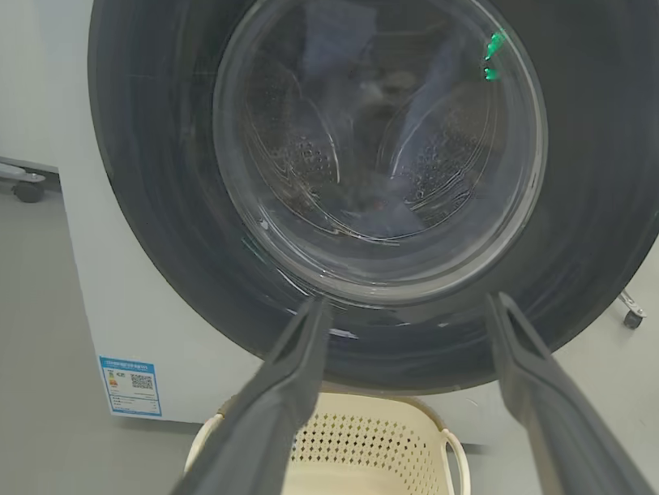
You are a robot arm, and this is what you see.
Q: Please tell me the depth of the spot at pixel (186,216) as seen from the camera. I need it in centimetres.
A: 37.8 centimetres
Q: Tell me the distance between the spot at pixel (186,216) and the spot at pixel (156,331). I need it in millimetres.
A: 159 millimetres
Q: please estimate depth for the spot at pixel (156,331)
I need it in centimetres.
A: 46.4 centimetres
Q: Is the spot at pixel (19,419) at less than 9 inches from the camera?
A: no
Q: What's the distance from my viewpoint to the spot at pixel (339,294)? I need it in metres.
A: 0.407 metres
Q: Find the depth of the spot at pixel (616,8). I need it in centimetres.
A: 23.6 centimetres
